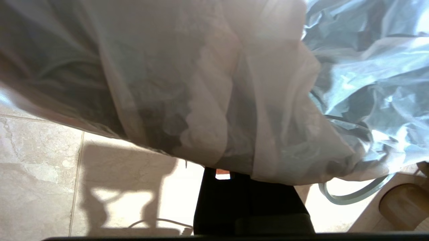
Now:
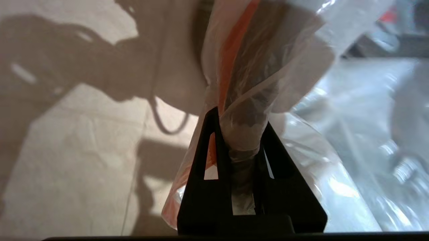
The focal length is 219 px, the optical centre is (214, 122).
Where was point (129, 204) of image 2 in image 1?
[73, 221]
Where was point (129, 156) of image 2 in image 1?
[68, 165]
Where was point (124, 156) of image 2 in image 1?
[60, 165]
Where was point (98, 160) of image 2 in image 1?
[22, 173]
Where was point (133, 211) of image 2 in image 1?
[79, 228]
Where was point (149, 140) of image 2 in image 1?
[93, 144]
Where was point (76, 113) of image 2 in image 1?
out of view
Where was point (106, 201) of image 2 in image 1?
[41, 221]
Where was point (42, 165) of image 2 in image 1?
out of view
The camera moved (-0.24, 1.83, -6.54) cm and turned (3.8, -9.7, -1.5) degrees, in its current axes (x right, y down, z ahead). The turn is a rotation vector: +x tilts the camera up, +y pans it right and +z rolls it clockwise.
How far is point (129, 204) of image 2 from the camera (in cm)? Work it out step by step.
Match in image 1: (73, 221)
Lens distortion: small
With the camera's turn undone = (73, 221) rotated by (-3.8, 9.7, 1.5) degrees = (115, 226)
Parallax in y = 226 - 204 = 22 px
Pixels from centre = 226 - 122 = 104 px
Depth = (focal length * move down - pixels from centre * move ahead) / parallax = (219 * 1.83 - 104 * (-6.54)) / 22 = (400.77 - (-680.16)) / 22 = 1080.93 / 22 = 49.1 cm
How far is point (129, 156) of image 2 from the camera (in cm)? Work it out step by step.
Match in image 1: (68, 165)
Lens distortion: small
With the camera's turn undone = (68, 165) rotated by (-3.8, 9.7, 1.5) degrees = (114, 173)
Parallax in y = 173 - 156 = 17 px
Pixels from centre = 173 - 122 = 51 px
Depth = (focal length * move down - pixels from centre * move ahead) / parallax = (219 * 1.83 - 51 * (-6.54)) / 17 = (400.77 - (-333.54)) / 17 = 734.31 / 17 = 43.2 cm
